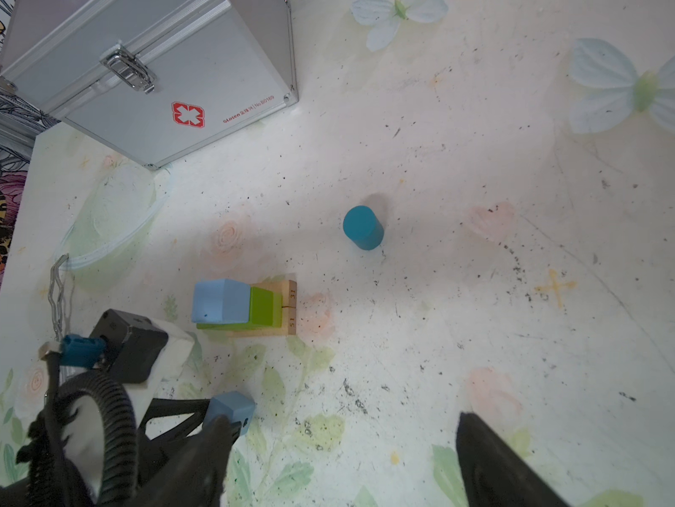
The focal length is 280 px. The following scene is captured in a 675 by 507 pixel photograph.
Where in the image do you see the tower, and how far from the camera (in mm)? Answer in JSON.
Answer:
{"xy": [245, 307], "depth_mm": 228}

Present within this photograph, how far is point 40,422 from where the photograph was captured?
138 millimetres

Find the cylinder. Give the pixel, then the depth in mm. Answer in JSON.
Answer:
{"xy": [362, 227], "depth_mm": 244}

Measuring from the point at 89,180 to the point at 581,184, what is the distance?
68.1 cm

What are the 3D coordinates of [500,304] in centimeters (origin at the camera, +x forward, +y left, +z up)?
(21.6, -12.7, -3.8)

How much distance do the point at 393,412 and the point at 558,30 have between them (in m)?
0.338

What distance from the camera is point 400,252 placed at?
257mm

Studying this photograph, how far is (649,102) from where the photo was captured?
0.211 meters

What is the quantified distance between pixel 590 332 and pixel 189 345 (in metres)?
0.274

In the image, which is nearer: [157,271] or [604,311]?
[604,311]

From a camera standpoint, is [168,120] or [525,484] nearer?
[525,484]

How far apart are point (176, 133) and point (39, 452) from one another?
33.7 cm

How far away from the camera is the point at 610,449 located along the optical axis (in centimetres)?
17.1

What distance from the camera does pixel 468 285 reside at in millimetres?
228

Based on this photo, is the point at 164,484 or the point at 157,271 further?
the point at 157,271

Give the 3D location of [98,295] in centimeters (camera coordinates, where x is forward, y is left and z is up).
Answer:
(41.8, 34.5, -5.7)

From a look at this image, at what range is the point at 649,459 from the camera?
163 mm

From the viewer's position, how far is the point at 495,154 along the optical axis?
246 millimetres

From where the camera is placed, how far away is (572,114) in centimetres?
23.0
